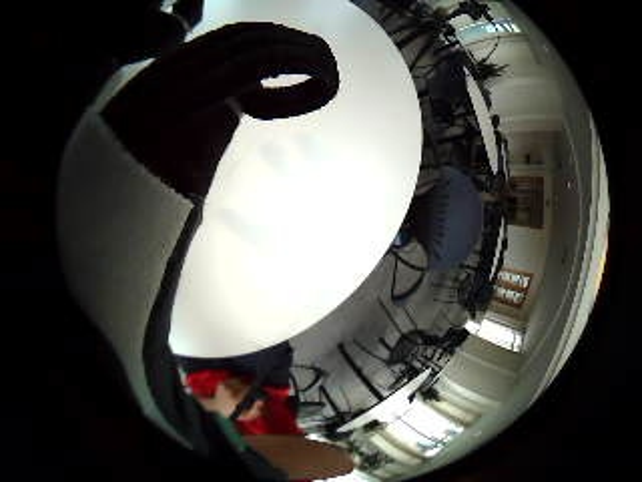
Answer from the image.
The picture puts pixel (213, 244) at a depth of 17.2 centimetres.
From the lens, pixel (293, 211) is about 20.6 centimetres away.
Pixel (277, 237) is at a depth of 20.2 centimetres.
